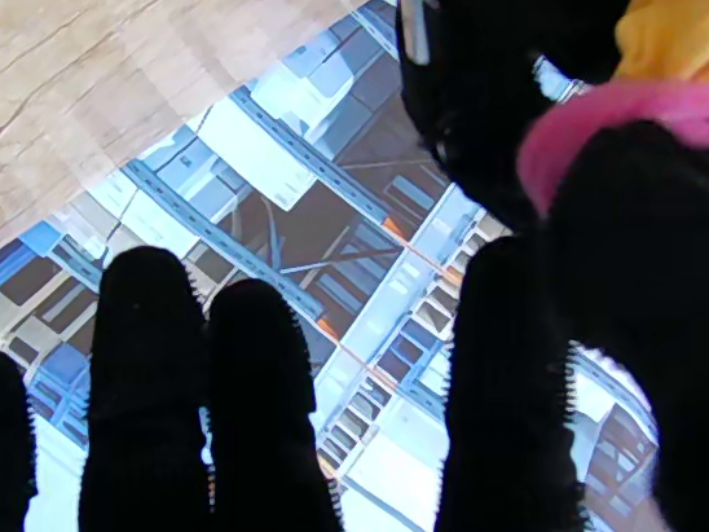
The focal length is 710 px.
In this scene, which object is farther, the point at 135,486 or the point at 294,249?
the point at 294,249

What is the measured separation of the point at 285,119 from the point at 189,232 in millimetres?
178

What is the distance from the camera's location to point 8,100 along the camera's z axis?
1.027ft

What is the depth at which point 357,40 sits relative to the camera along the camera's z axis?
0.805m

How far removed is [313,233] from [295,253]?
0.032m

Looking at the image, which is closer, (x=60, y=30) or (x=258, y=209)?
(x=60, y=30)

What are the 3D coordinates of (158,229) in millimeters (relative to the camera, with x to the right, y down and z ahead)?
(-157, -29, 553)

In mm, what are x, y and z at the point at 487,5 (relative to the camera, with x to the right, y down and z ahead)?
(21, -42, 121)

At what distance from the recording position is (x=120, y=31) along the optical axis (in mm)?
353

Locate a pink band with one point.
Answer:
(620, 119)

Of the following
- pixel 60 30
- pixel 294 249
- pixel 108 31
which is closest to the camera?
pixel 60 30

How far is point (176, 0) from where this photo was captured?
0.383 meters

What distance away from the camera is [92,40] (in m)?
0.336

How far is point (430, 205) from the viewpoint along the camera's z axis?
2.425 ft

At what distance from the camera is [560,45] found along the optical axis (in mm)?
126

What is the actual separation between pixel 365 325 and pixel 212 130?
0.221 metres

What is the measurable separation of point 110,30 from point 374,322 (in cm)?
34.9

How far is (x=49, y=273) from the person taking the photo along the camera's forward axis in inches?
19.18
